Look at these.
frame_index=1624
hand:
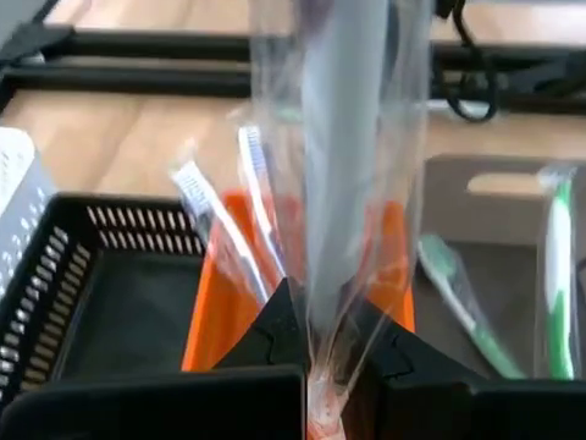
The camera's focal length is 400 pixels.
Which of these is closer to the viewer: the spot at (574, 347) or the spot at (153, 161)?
The spot at (574, 347).
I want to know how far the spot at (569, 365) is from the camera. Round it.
It's 20 cm away.
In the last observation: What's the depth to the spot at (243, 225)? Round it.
I'd say 23 cm.
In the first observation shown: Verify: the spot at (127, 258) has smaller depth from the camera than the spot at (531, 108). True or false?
true
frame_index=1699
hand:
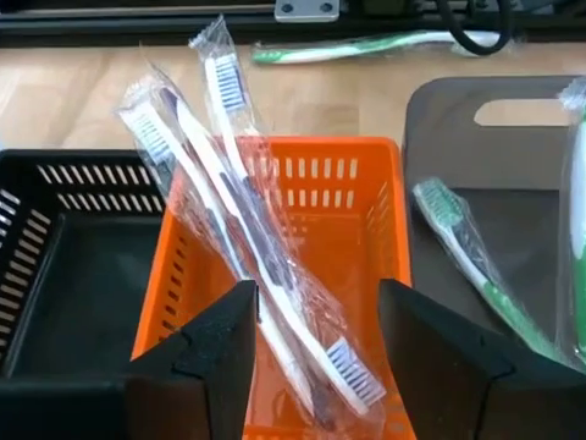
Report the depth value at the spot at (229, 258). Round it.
It's 18 cm away.
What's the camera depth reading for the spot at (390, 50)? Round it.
31 cm from the camera.
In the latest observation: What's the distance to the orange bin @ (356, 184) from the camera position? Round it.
Maybe 22 cm.
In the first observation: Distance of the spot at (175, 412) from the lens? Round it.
Approximately 4 cm.
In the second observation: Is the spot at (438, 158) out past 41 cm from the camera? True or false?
false
